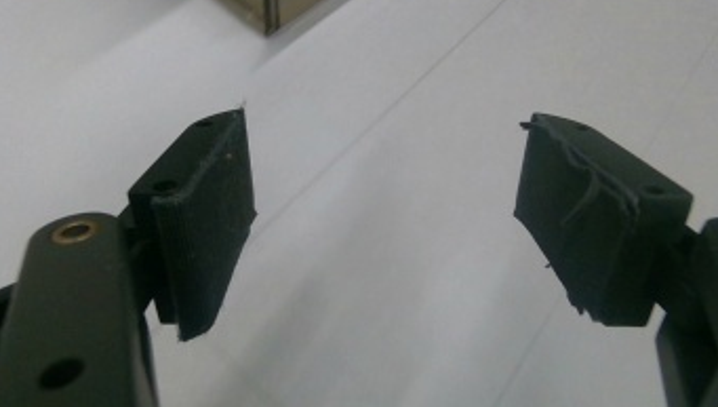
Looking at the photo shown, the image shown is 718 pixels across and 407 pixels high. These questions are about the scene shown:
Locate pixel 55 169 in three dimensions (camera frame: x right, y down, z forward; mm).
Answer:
(-110, -12, 163)

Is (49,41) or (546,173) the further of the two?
(49,41)

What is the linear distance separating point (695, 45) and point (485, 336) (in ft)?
0.624

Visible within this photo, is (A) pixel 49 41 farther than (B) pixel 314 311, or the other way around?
(A) pixel 49 41

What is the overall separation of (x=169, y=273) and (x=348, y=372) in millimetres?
79

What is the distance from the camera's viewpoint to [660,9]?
234 millimetres

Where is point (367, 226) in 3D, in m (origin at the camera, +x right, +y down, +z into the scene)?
(0.003, 0.008, 0.162)

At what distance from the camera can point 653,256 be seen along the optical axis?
7.2 cm

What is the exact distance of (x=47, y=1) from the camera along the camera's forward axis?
7.92 inches

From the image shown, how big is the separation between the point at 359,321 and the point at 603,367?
7.8cm

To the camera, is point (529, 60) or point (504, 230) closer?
point (504, 230)

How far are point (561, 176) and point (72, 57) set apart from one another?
19.6 centimetres

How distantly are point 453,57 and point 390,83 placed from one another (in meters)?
0.034

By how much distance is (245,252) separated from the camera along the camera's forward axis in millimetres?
155

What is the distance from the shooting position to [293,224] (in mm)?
161

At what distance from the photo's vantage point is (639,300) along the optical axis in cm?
7.7

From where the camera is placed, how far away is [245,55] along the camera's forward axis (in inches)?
7.69

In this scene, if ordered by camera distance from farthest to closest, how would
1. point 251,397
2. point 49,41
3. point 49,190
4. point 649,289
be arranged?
point 49,41
point 49,190
point 251,397
point 649,289

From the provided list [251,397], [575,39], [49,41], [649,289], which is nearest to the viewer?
[649,289]

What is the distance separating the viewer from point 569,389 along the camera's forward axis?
141 mm

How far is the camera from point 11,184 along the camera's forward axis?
159mm

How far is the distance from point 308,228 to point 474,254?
5.9cm

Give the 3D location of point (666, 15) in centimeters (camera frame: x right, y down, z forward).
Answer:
(15.9, -9.7, 23.2)
